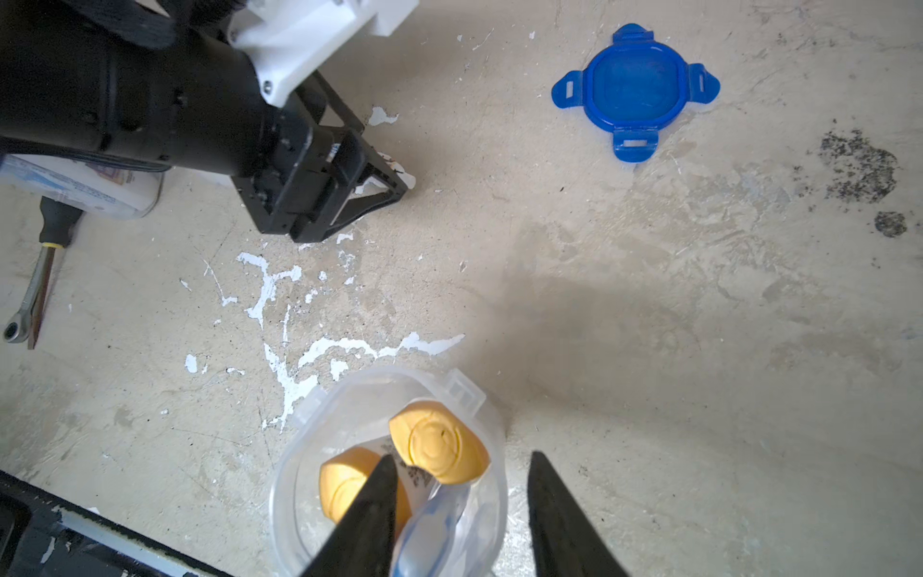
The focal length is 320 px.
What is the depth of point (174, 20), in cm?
12.6
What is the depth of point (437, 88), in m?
0.316
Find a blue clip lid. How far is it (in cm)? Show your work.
Location: (632, 91)
Edge pixels: (600, 51), (667, 125)
Size in pixels = √((667 − 600)² + (125 − 51)²) = 100 px
Physical size ≈ 8.7 cm
Distance from the camera = focal length × physical size / size in pixels = 320 × 8.7 / 100 = 27.8 cm
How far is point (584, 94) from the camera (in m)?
0.280
